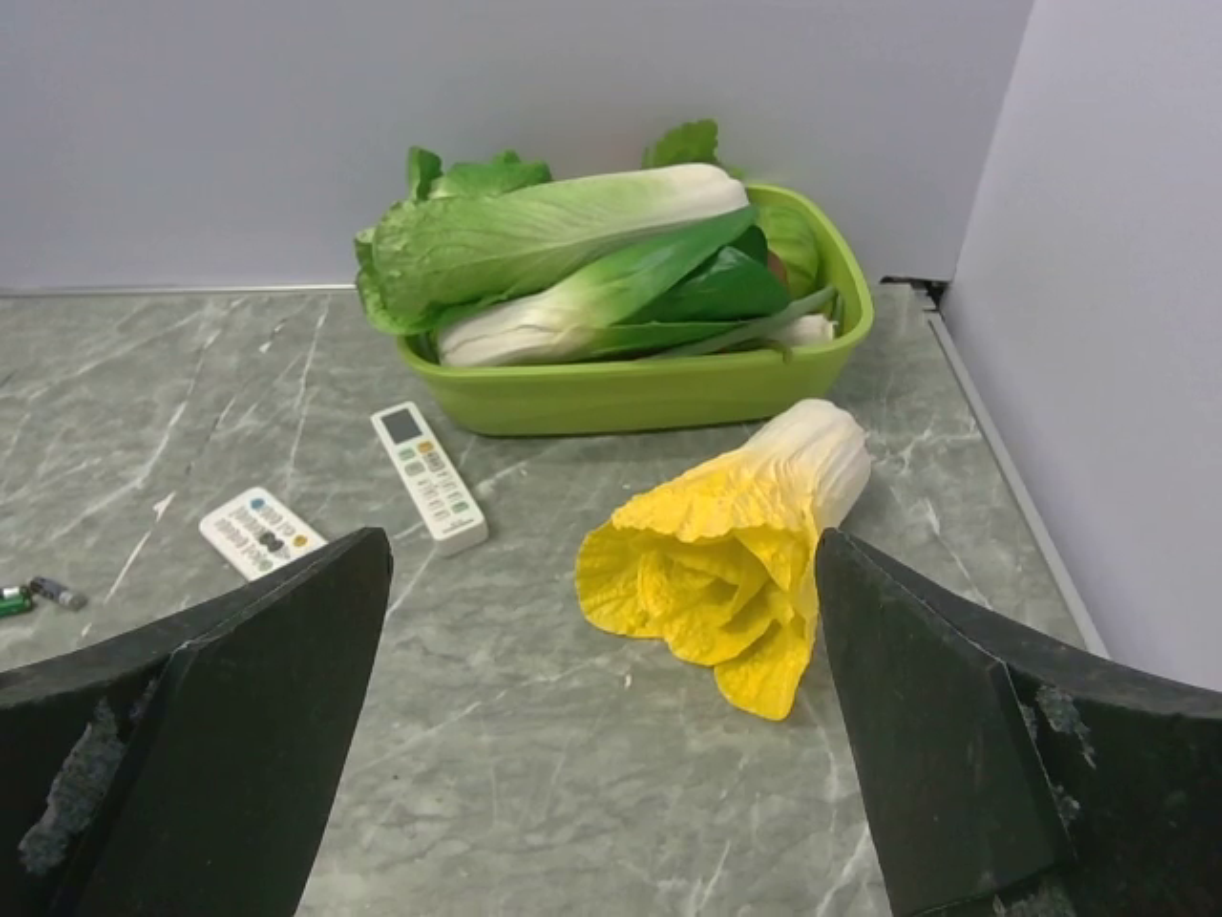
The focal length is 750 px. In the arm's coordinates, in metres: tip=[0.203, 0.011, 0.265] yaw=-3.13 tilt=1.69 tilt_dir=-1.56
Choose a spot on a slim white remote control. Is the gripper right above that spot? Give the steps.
Slim white remote control: pixel (455, 524)
Going straight down, the gripper lands: below the picture
Error right in the picture ≈ -0.122 m
Error up in the picture ≈ 0.228 m
Picture right, in the arm's axes = (cos(yaw), sin(yaw)) = (cos(-3.13), sin(-3.13)) = (-1.000, -0.012)
Picture up, in the arm's axes = (-sin(yaw), cos(yaw)) = (0.012, -1.000)
Move = error right * picture right + error up * picture up = -0.122 * (-1.000, -0.012) + 0.228 * (0.012, -1.000) = (0.125, -0.227) m
Goal = tip + move = (0.203, 0.011) + (0.125, -0.227) = (0.328, -0.216) m
Length of the move = sqrt(0.125^2 + (-0.227)^2) = 0.259 m
Lined up (within 0.02 m)? 0.259 >= 0.02, so no
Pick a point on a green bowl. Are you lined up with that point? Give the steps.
Green bowl: pixel (617, 396)
Going straight down, the gripper lands: below the picture
Error right in the picture ≈ -0.016 m
Error up in the picture ≈ 0.315 m
Picture right, in the arm's axes = (cos(yaw), sin(yaw)) = (cos(-3.13), sin(-3.13)) = (-1.000, -0.012)
Picture up, in the arm's axes = (-sin(yaw), cos(yaw)) = (0.012, -1.000)
Move = error right * picture right + error up * picture up = -0.016 * (-1.000, -0.012) + 0.315 * (0.012, -1.000) = (0.020, -0.315) m
Goal = tip + move = (0.203, 0.011) + (0.020, -0.315) = (0.223, -0.304) m
Length of the move = sqrt(0.020^2 + (-0.315)^2) = 0.316 m
Lined up (within 0.02 m)? 0.316 >= 0.02, so no
